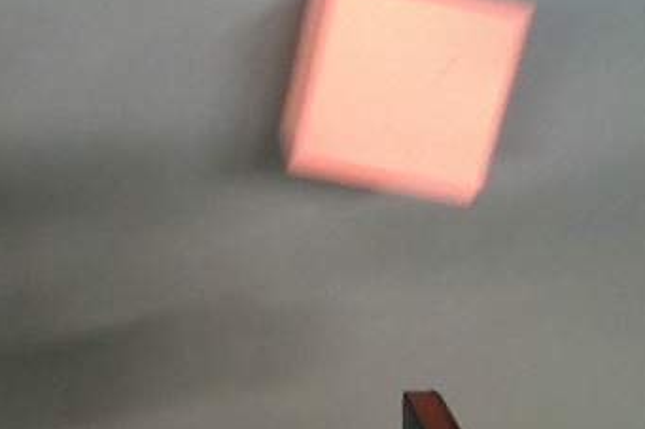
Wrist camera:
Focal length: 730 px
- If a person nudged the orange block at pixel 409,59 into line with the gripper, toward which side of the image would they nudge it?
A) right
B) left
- B)
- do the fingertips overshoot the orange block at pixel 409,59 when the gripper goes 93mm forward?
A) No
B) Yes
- B)
